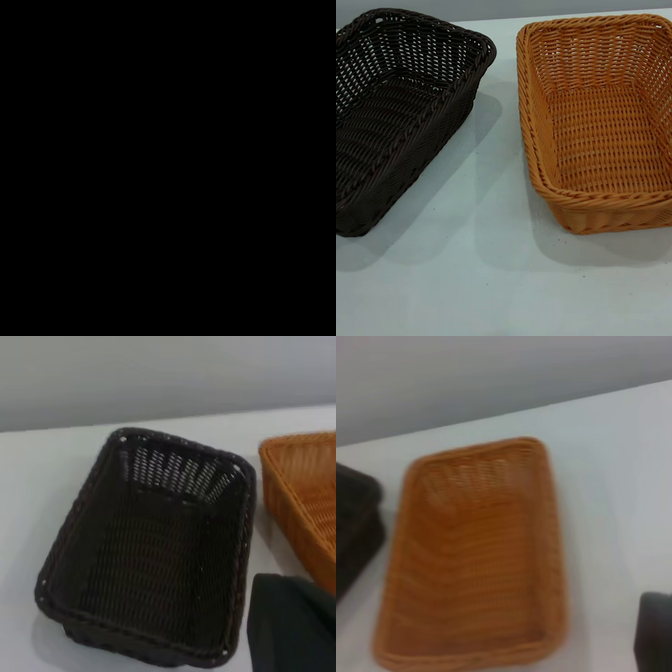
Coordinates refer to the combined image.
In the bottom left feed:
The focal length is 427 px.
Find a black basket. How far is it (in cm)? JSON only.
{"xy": [150, 546], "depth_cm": 57.9}
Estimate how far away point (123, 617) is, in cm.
50.6
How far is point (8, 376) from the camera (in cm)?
73.4
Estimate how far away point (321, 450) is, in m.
0.67
